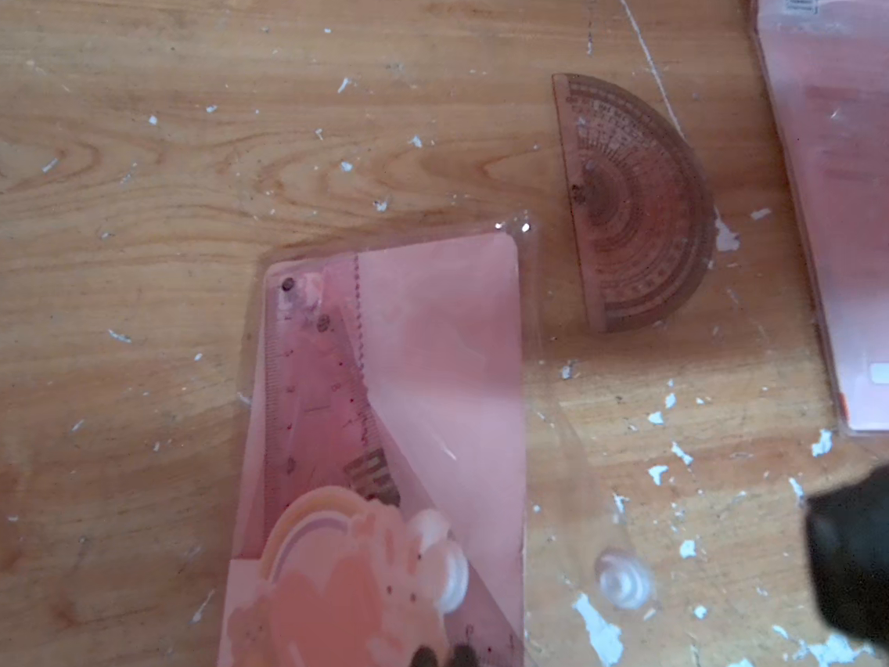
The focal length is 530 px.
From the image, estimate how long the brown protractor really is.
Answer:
close to 3.6 inches
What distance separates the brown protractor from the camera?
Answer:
The camera is 7.7 inches from the brown protractor.
